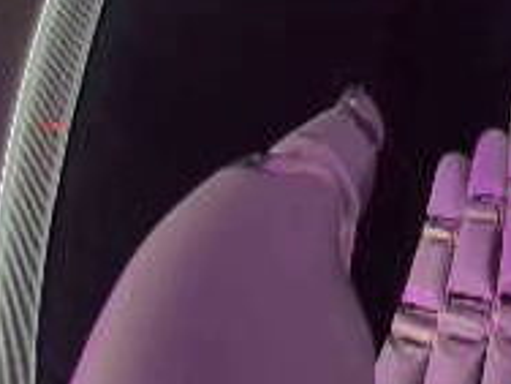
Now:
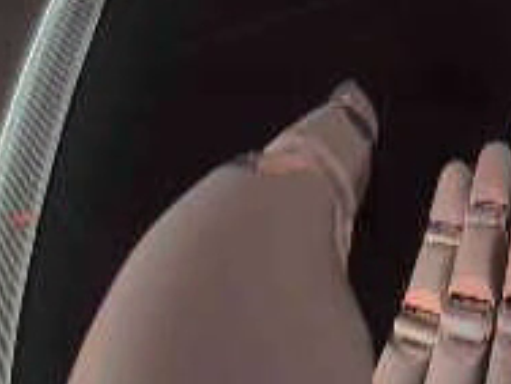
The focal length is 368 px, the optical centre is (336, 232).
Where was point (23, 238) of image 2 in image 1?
[56, 141]
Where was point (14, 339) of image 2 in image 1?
[47, 242]
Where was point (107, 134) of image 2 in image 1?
[140, 38]
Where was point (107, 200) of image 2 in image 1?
[140, 102]
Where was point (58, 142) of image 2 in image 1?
[89, 49]
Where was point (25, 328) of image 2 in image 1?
[57, 231]
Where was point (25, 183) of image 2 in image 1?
[58, 87]
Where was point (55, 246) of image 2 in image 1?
[87, 149]
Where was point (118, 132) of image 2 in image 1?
[151, 35]
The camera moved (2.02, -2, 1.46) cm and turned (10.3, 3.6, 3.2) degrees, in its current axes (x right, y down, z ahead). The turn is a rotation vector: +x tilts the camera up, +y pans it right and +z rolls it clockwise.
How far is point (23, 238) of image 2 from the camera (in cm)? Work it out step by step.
In image 1: (56, 141)
Lens distortion: too large to triangulate
Estimated depth: about 96.2 cm
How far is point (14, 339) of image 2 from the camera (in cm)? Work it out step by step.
In image 1: (47, 242)
Lens distortion: too large to triangulate
Estimated depth: about 88.4 cm
